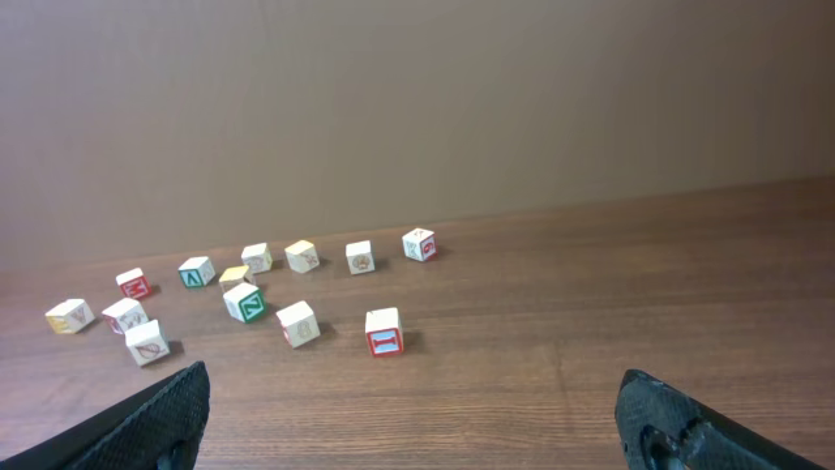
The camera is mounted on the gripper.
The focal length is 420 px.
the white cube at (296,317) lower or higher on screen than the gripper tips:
Higher
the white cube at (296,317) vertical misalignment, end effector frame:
Down by 0.17 m
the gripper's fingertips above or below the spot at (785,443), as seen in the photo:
Above
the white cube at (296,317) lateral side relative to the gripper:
Left
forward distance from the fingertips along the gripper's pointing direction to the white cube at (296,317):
0.27 m
